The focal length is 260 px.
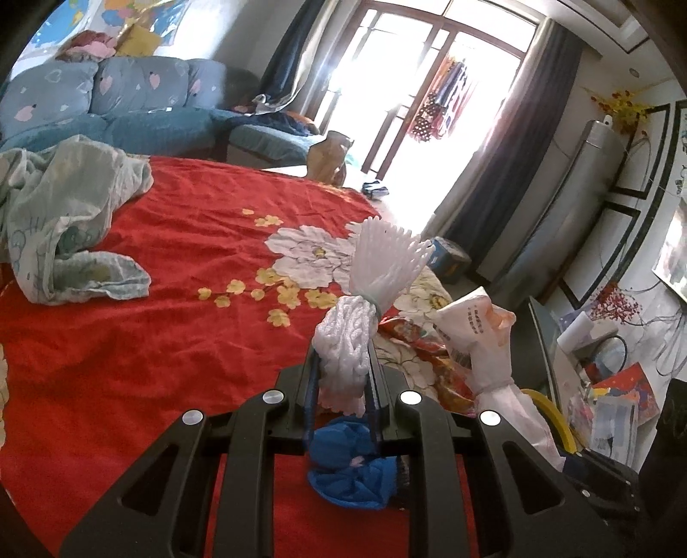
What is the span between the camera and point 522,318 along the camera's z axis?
45.05 inches

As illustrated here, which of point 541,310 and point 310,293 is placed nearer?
point 310,293

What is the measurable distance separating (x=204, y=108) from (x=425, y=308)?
8.852 ft

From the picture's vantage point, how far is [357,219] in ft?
1.674

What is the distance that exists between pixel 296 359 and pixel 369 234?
0.389 ft

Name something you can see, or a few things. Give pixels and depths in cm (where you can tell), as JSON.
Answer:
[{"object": "crumpled blue scrap", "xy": [351, 467], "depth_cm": 14.2}, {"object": "crumpled pale blue-green garment", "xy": [65, 215]}, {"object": "red floral cloth", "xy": [180, 301], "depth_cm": 20.2}, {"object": "tied white foam net", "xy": [366, 292]}]

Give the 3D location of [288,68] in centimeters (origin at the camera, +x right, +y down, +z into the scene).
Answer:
(-49.7, -200.4, 184.7)

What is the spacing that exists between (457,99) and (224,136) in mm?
2286

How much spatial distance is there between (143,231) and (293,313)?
208 mm

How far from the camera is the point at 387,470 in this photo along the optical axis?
0.451ft

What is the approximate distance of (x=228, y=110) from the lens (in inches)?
79.81

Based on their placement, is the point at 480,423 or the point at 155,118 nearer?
the point at 480,423

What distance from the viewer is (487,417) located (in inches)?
2.54

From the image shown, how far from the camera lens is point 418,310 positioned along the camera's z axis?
0.340 metres

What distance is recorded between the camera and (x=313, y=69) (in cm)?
198.2

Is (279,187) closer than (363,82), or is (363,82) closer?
(279,187)

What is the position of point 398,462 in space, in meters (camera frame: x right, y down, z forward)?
(0.040, 0.127, 0.152)

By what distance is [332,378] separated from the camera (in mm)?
98
